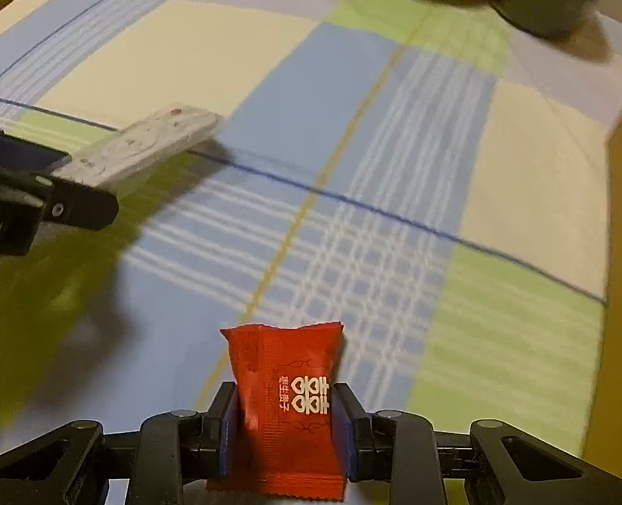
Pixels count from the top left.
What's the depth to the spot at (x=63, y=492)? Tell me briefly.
Roughly 2.2 inches.

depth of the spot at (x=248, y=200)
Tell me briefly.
8.9 inches from the camera.

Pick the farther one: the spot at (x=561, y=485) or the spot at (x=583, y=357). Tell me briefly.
The spot at (x=583, y=357), by depth.

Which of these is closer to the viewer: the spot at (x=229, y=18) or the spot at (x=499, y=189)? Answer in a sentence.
I'd say the spot at (x=499, y=189).

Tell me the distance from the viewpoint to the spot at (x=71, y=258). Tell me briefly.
7.9 inches from the camera.

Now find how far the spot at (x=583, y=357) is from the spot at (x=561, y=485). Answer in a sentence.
I'd say 6.1 inches.

